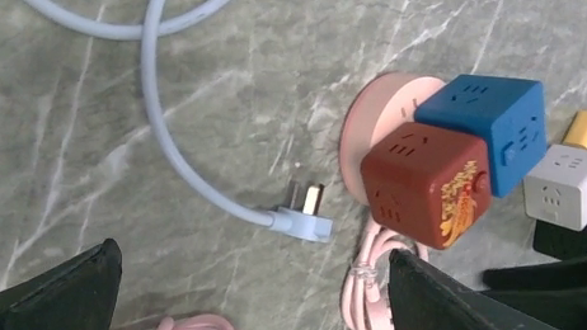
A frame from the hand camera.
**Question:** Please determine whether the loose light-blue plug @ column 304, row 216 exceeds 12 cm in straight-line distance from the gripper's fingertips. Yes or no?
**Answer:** yes

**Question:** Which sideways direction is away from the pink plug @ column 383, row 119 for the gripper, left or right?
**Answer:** left

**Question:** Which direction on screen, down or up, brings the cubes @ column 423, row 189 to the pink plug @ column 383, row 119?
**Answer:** up

